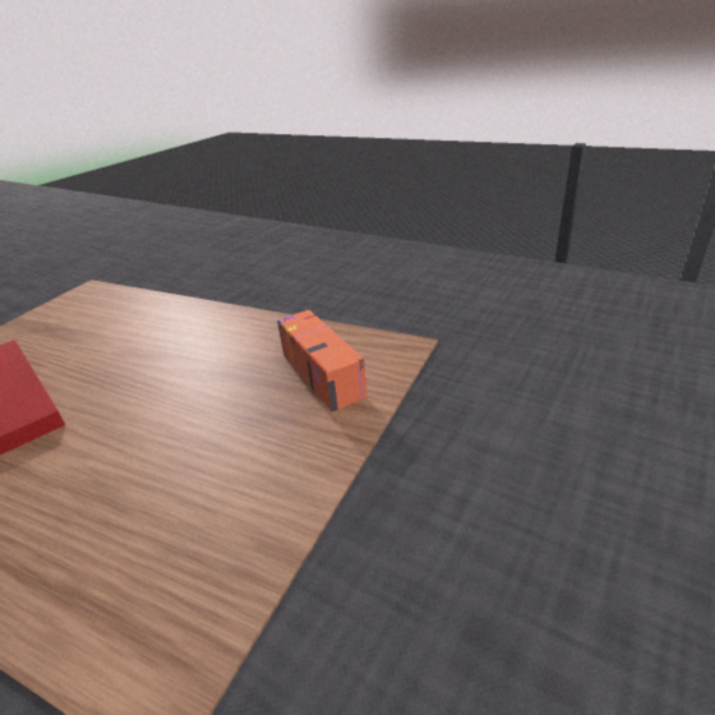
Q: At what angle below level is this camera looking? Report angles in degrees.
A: 34
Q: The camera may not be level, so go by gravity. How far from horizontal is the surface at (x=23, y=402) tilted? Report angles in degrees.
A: 0
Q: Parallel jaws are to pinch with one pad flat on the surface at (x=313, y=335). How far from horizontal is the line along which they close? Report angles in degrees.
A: 90
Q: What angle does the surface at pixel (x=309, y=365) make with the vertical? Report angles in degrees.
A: 1
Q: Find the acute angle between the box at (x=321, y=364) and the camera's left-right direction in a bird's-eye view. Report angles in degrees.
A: 60
